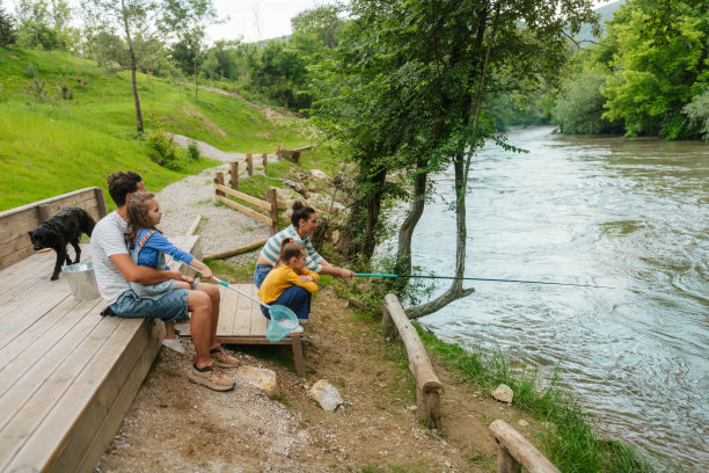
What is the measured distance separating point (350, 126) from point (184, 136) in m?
19.2

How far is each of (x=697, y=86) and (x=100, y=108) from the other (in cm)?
3651

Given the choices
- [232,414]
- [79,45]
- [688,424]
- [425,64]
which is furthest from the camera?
[79,45]

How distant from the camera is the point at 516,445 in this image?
2.88 m

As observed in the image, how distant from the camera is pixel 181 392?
11.1ft

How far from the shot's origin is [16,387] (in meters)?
2.61

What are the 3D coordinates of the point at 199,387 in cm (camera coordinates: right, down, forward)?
(-123, 120, 350)

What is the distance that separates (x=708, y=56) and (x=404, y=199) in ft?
106

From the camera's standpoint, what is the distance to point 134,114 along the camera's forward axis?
2220 centimetres

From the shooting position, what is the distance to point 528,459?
2740mm

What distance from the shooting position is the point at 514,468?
305 cm

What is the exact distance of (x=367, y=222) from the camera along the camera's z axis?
8844 mm

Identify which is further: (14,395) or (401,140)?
(401,140)

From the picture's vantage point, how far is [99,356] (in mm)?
2939

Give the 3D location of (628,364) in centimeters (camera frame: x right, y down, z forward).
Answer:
(400, 187, 643)

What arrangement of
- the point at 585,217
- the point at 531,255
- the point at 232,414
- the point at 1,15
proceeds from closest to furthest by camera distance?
the point at 232,414 < the point at 531,255 < the point at 585,217 < the point at 1,15

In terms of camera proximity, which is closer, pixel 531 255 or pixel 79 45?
pixel 531 255

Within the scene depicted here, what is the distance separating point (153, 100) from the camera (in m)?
28.4

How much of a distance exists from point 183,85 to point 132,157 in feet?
83.2

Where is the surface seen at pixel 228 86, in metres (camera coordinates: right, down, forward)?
(-12.73, -15.19, 44.59)

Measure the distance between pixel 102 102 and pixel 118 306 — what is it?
25.5 meters

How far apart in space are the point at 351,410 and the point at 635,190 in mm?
17406

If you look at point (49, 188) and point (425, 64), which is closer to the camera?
point (425, 64)
